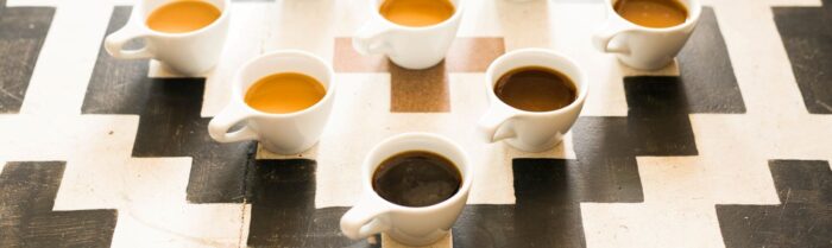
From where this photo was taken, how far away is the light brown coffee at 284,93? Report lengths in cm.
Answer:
Approximately 113.4 cm.
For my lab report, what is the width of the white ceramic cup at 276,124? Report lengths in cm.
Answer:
Approximately 8.4 cm.
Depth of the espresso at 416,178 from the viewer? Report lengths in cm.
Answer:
Approximately 107.0 cm.
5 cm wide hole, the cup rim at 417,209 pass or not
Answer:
No.
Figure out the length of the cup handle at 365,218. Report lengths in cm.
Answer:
Approximately 3.6 cm.
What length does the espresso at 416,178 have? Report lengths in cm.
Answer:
Approximately 7.0 cm.
